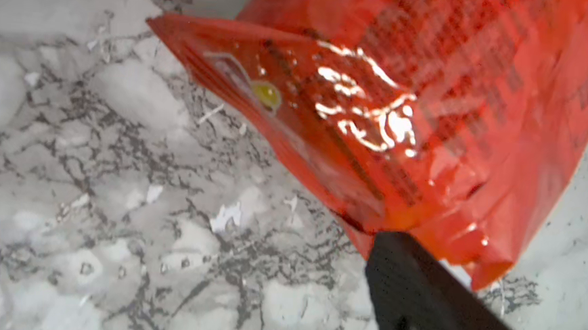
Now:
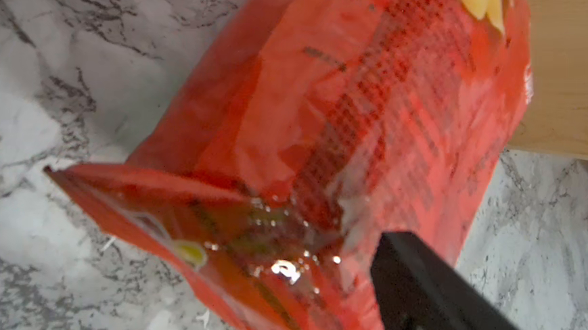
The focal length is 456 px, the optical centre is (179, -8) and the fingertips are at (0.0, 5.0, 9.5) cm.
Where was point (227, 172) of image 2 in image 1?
[299, 24]
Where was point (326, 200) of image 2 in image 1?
[396, 57]
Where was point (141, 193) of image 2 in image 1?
[222, 34]
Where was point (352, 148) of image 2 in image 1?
[425, 13]
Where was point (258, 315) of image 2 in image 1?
[331, 163]
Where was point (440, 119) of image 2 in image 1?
[531, 2]
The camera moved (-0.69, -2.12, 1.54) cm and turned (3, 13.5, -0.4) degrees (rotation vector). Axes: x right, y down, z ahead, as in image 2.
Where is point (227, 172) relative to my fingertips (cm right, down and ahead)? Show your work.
Match in image 1: (299, 24)
Lens distortion: small
With the camera's turn undone = (299, 24) rotated by (-3, -13.5, 0.4) degrees = (189, 47)
Disparity in y = 47 - 172 = -125 px
Pixels from centre = 47 - (-8) = 55 px
Depth = (focal length * move down - pixels from centre * move ahead) / disparity = (456 * (-2.12) - 55 * 1.54) / (-125) = (-966.72 - 84.7) / (-125) = -1051.42 / (-125) = 8.4 cm
Right of the camera: about 0.9 cm
Down from the camera: about 3.1 cm
From the fingertips = (right, down, depth) - fingertips = (0.9, 3.1, 8.4) - (0.0, 5.0, 9.5) = (0.9, -1.9, -1.1) cm
Would closing now pinch that exact spot? no
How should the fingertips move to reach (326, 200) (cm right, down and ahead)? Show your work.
Match in image 1: (396, 57)
Lens distortion: small
With the camera's turn undone = (396, 57) rotated by (-3, -13.5, 0.4) degrees = (276, 77)
Disparity in y = 77 - 200 = -123 px
Pixels from centre = 77 - (-8) = 85 px
Depth = (focal length * move down - pixels from centre * move ahead) / disparity = (456 * (-2.12) - 85 * 1.54) / (-123) = (-966.72 - 130.9) / (-123) = -1097.62 / (-123) = 8.9 cm
Right of the camera: about 2.9 cm
Down from the camera: about 3.8 cm
From the fingertips = (right, down, depth) - fingertips = (2.9, 3.8, 8.9) - (0.0, 5.0, 9.5) = (2.9, -1.2, -0.6) cm
Would closing now pinch that exact spot? maybe
